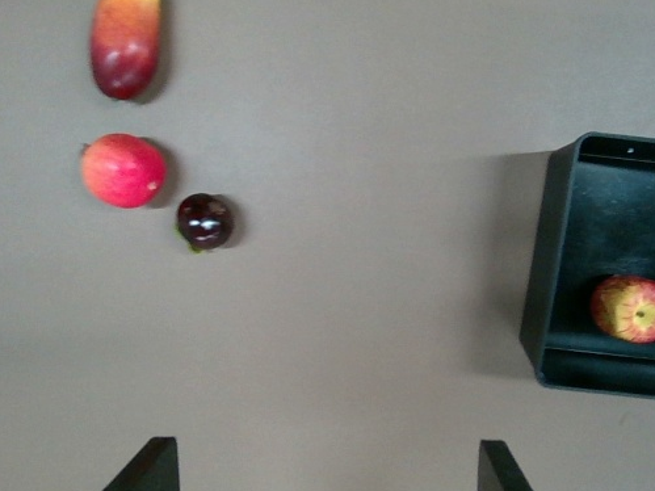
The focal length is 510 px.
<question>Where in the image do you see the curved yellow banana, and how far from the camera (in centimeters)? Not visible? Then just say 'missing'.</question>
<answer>missing</answer>
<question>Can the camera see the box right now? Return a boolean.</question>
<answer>true</answer>
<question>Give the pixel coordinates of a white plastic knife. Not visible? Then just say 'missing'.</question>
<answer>missing</answer>
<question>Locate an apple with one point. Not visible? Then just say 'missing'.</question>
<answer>(633, 310)</answer>
